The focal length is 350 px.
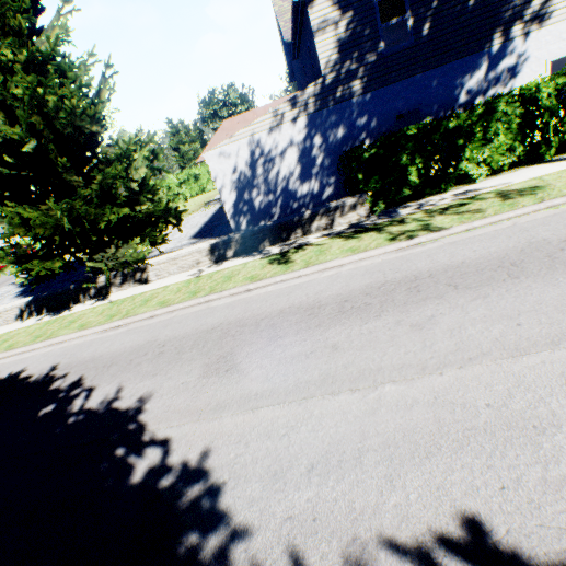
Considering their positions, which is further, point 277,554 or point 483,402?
point 483,402

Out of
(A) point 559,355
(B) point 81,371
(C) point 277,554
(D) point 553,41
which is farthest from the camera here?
(D) point 553,41

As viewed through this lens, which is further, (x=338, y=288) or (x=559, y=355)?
(x=338, y=288)

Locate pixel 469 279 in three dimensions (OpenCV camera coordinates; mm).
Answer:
(3166, -47, 6280)

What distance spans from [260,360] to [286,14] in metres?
25.1

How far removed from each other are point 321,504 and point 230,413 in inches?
74.9

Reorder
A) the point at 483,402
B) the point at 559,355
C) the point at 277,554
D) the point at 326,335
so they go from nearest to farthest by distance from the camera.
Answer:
the point at 277,554 < the point at 483,402 < the point at 559,355 < the point at 326,335

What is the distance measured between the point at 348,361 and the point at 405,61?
11.9 m

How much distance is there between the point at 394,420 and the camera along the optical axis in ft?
13.1

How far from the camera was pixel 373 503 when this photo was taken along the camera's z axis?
321 centimetres

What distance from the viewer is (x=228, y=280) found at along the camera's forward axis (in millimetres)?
9705

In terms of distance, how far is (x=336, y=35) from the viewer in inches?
484

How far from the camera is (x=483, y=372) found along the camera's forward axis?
4.28 m

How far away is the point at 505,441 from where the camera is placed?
3.43 m

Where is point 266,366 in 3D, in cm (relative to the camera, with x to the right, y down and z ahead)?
(-29, 135, 563)

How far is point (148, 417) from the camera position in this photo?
17.3 ft

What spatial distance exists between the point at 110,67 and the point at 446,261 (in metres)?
12.4

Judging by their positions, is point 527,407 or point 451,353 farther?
point 451,353

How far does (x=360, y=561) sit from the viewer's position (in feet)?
9.25

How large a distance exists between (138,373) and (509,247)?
7.46m

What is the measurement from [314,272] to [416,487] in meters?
5.84

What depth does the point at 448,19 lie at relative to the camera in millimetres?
12141

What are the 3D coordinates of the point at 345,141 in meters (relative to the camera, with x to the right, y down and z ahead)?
(2.29, -5.31, 13.59)
